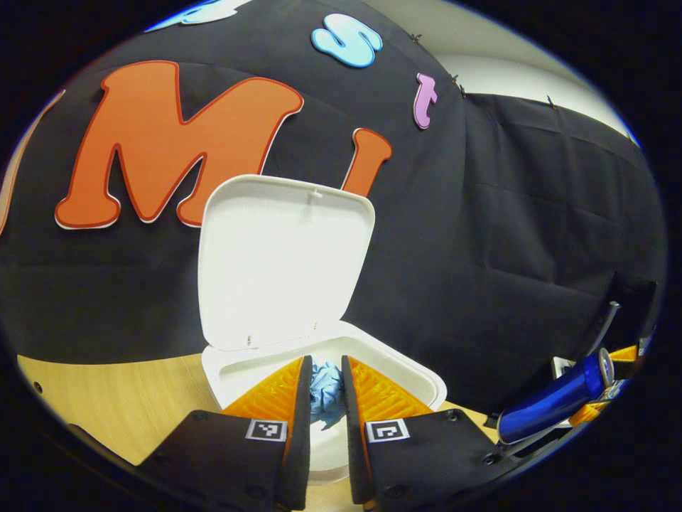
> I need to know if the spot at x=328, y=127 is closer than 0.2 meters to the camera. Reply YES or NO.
NO
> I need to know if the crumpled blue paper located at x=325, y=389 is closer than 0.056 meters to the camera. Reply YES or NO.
NO
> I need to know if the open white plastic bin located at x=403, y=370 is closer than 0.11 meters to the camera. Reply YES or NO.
NO
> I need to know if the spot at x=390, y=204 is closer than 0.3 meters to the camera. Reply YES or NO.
NO
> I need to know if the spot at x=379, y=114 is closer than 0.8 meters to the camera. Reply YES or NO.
YES
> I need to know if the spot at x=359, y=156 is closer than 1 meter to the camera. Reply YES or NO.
YES
